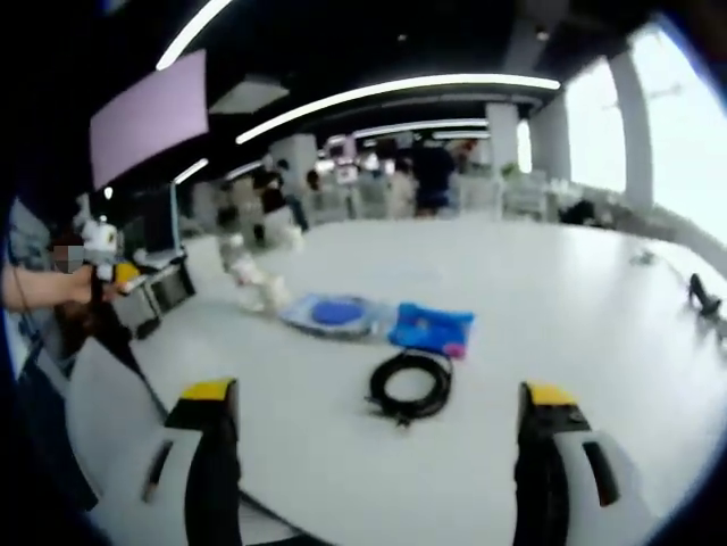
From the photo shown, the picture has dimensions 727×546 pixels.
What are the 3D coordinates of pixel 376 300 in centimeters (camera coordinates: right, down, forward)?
(0.5, 4.7, 49.8)

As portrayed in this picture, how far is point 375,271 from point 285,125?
17.869 ft

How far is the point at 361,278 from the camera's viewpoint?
61.4 centimetres

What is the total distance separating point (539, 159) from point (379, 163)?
374.3cm

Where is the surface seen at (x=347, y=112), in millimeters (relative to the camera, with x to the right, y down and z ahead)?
(-604, -3715, 4453)

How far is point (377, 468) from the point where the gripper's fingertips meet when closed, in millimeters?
155

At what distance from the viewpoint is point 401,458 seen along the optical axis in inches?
7.85

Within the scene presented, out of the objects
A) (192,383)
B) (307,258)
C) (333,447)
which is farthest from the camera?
(307,258)

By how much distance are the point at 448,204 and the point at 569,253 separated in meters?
2.130

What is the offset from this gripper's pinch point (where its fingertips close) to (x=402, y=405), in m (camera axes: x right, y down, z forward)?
(0.022, 0.093, 0.124)

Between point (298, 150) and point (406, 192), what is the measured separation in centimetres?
292.0

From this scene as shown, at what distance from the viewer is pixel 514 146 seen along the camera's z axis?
408.1cm

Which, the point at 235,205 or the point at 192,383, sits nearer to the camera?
the point at 192,383

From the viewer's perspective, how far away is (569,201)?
2133mm

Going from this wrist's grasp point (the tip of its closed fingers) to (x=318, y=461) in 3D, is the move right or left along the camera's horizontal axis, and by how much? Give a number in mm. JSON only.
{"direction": "left", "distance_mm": 72}

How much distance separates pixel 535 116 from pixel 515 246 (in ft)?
18.305

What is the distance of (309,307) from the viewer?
495mm

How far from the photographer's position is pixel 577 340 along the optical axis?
287 millimetres

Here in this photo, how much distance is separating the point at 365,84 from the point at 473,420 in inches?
183.03

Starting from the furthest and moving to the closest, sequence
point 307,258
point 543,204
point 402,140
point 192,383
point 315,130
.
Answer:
point 315,130, point 402,140, point 543,204, point 307,258, point 192,383

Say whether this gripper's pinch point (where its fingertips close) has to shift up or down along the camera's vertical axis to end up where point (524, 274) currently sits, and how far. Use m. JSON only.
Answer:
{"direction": "up", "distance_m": 0.064}

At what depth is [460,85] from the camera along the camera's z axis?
3.616 metres

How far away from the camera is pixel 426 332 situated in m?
0.369

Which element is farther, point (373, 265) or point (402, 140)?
point (402, 140)

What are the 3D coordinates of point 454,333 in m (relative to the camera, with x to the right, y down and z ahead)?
(0.124, 0.085, 0.349)

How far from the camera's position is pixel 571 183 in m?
2.579
